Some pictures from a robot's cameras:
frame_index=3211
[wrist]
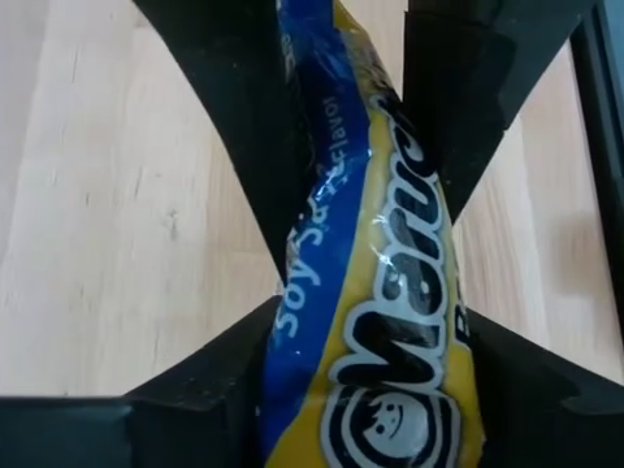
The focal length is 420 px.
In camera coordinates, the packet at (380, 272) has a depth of 6.9cm.
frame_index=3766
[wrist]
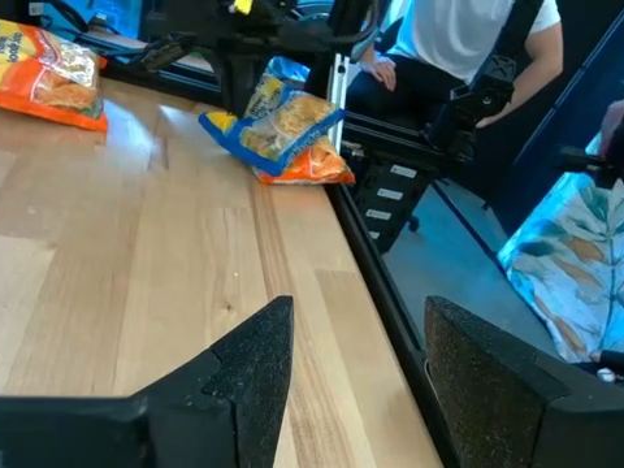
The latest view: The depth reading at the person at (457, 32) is 151.5cm.
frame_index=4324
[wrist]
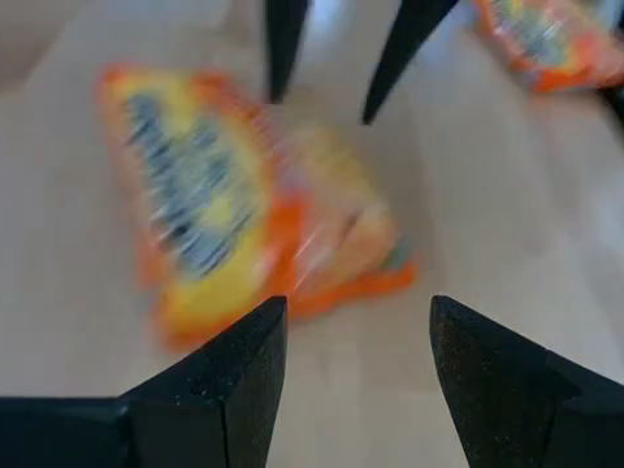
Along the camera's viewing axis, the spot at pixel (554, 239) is 25.6cm out.
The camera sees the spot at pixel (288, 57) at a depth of 18.6cm.
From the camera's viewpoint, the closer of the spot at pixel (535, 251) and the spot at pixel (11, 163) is the spot at pixel (11, 163).
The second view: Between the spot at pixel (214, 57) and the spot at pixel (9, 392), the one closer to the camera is the spot at pixel (9, 392).
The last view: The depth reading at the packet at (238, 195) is 18.1cm.
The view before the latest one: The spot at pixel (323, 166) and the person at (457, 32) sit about 134.0cm from each other.
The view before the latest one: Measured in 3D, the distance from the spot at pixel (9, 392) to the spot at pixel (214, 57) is 32.9cm.
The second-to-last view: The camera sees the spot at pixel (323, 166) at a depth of 46.9cm.
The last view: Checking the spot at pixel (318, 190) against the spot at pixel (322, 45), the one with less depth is the spot at pixel (318, 190).
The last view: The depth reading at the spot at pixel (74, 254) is 18.5cm.
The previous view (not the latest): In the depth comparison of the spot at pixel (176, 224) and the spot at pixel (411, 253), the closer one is the spot at pixel (176, 224).
